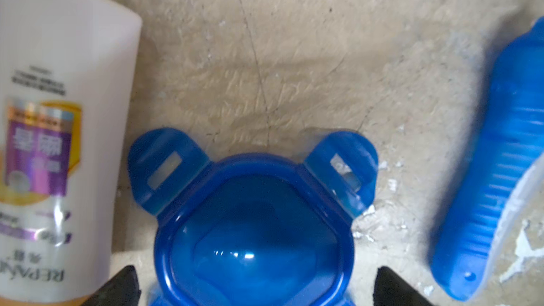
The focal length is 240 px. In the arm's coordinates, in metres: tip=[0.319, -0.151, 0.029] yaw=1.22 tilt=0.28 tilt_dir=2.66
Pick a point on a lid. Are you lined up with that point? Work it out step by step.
Lid: at (253, 249)
Spot straight below the gripper: (255, 262)
Gap right in the image ≈ -0.001 m
Gap up in the image ≈ 0.005 m
Image right, in the arm's axes = (cos(yaw), sin(yaw)) = (cos(1.22), sin(1.22)) = (0.344, 0.939)
Image up, in the arm's axes = (-sin(yaw), cos(yaw)) = (-0.939, 0.344)
Move = gap right × image right + gap up × image up = -0.001 × (0.344, 0.939) + 0.005 × (-0.939, 0.344) = (-0.005, 0.001) m
Target = tip + move = (0.319, -0.151) + (-0.005, 0.001) = (0.314, -0.150) m
Length of the move = √((-0.005)² + 0.001²) = 0.005 m
Lined up (within 0.02 m)? 0.005 < 0.02, so yes
